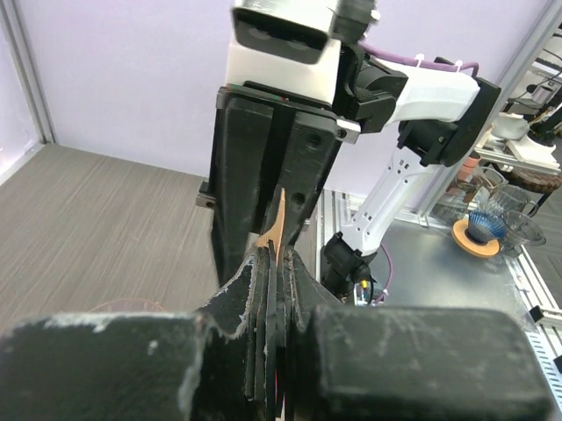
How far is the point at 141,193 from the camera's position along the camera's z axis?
2.641 feet

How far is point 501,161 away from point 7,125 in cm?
151.5

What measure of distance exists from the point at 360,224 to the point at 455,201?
499mm

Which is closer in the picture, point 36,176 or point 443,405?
point 443,405

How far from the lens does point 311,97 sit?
0.180m

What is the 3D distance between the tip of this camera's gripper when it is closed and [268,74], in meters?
0.092

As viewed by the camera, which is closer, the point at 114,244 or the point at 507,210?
the point at 114,244

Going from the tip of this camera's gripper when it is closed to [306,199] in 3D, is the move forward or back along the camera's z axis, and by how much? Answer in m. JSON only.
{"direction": "forward", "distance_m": 0.036}

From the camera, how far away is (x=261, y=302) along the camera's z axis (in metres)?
0.089

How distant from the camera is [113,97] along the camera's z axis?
805 mm

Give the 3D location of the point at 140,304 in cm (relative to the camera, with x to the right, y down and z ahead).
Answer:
(-25.2, 16.4, 60.9)

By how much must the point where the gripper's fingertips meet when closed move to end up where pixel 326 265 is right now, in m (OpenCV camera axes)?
(0.099, 0.096, 0.597)

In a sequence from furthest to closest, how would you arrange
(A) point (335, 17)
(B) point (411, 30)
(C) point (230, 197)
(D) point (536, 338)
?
1. (D) point (536, 338)
2. (B) point (411, 30)
3. (C) point (230, 197)
4. (A) point (335, 17)

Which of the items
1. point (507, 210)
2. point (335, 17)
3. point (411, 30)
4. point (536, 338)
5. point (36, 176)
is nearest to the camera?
point (335, 17)

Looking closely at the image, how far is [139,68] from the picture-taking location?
0.755 m

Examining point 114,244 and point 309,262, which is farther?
point 309,262

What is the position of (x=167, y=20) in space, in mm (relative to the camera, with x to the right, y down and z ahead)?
(-230, -385, 685)

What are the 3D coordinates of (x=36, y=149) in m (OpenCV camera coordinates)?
(-0.604, -0.155, 0.840)

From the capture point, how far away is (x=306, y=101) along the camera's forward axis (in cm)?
18.0

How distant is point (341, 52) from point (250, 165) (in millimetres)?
132

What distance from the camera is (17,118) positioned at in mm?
788

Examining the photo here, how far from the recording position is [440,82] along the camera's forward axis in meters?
0.377

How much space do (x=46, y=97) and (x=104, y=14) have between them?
27.6cm

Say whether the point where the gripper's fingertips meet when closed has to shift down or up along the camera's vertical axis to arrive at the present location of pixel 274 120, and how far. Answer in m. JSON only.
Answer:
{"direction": "up", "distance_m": 0.065}

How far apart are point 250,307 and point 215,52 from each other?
2.434 feet

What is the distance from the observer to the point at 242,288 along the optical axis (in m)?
0.094

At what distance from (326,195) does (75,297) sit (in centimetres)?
62.0
